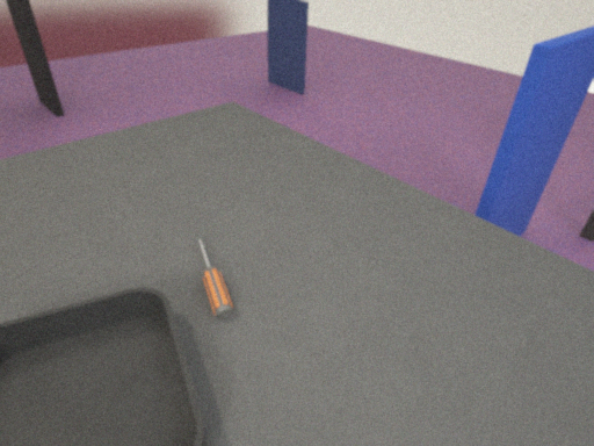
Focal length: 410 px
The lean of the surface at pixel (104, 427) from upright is 90 deg.
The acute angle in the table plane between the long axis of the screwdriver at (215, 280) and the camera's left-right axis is 68 deg.
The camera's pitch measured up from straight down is 54 deg.
